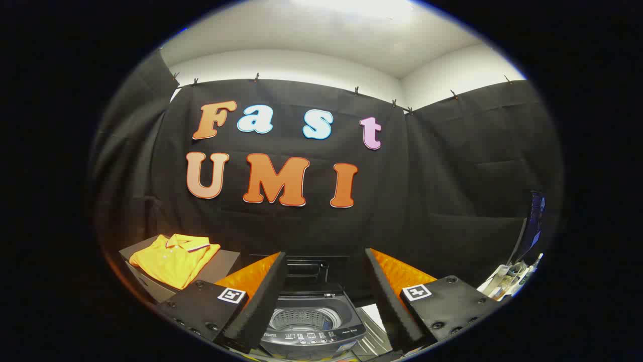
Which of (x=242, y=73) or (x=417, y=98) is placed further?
(x=417, y=98)

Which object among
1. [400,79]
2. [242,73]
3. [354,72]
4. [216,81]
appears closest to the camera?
[216,81]

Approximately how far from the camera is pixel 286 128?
977 mm

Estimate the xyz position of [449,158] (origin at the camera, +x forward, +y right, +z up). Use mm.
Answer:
(882, 876, 197)

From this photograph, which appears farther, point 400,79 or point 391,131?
point 400,79

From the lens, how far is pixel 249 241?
2.744 feet

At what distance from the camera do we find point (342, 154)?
41.85 inches

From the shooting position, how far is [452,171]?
854 mm

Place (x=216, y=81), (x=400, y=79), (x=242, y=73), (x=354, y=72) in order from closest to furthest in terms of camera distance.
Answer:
(x=216, y=81)
(x=242, y=73)
(x=354, y=72)
(x=400, y=79)

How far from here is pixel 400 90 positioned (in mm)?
1501

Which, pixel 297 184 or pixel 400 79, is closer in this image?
pixel 297 184

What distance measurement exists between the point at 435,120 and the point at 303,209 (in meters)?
1.29

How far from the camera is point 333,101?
110.5cm

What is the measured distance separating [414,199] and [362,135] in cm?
68.6

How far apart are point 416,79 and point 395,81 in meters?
0.29

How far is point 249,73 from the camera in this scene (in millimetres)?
998

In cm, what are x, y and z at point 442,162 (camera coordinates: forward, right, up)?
(93.8, 83.9, 16.8)

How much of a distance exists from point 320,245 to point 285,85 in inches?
52.75

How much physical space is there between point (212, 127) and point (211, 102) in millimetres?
271

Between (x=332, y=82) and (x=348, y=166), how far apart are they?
3.144 feet

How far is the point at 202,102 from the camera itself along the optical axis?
0.78 m

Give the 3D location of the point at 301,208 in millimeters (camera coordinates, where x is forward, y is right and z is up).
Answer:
(949, -146, -174)

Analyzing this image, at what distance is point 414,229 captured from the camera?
1.05m
